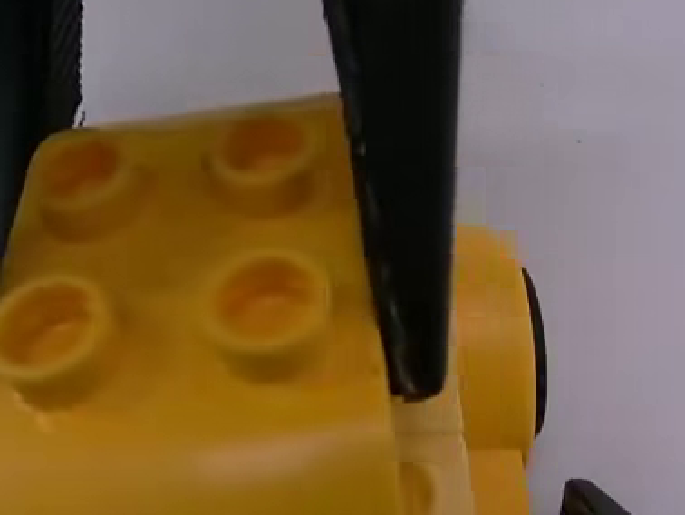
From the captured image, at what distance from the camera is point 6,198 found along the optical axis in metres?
0.073

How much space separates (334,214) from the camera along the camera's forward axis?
6.2 centimetres

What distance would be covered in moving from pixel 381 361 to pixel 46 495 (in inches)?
1.02

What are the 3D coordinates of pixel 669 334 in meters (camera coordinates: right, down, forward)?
(0.056, 0.013, 0.123)

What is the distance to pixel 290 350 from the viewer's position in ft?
0.173

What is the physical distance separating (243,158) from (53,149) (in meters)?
0.019

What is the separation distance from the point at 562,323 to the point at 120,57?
12.7 centimetres

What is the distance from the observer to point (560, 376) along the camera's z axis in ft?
0.391

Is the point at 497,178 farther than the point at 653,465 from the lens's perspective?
Yes

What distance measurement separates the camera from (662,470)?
4.26 inches

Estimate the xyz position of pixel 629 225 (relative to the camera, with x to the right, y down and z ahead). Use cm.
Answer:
(5.5, -0.6, 13.8)

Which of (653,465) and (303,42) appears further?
(303,42)

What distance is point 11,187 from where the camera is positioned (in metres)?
0.073

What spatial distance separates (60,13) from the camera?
8.4 centimetres

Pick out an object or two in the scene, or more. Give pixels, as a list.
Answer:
- dark wheel (539, 350)

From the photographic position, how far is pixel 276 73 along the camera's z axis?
6.82 inches

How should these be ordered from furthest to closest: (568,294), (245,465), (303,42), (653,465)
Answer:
(303,42)
(568,294)
(653,465)
(245,465)

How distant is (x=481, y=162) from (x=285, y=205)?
0.314ft
